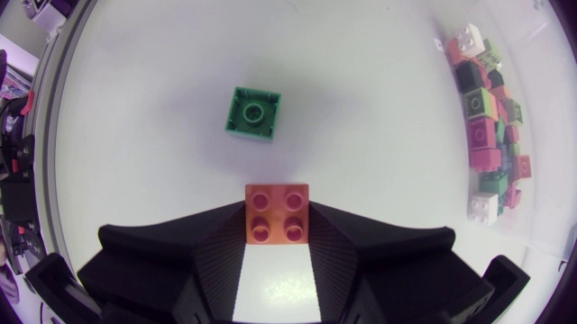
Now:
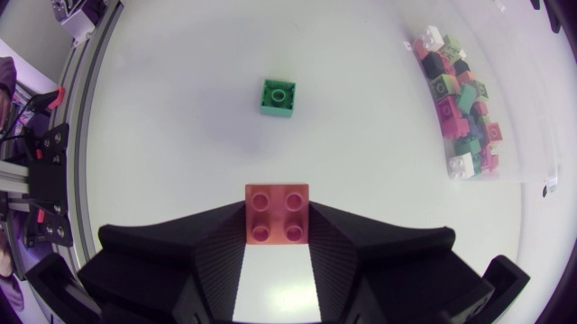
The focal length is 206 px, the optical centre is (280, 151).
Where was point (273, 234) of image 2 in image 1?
moved
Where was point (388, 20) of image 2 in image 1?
[414, 8]
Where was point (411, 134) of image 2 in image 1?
[435, 165]
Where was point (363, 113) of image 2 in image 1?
[377, 137]
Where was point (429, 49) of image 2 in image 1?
[466, 52]
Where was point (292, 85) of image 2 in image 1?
[276, 96]
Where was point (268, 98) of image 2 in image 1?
[240, 116]
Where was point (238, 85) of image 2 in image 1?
[206, 90]
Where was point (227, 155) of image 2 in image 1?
[188, 188]
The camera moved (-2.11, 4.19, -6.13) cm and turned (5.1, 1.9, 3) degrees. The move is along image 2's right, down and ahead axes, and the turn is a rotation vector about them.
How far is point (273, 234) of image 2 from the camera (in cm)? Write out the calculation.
Match in image 1: it moved, so can't triangulate
Depth ≈ 9.5 cm
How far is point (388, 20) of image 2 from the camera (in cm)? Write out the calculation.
Match in image 1: (414, 8)
Lens distortion: too large to triangulate
Depth ≈ 26.4 cm
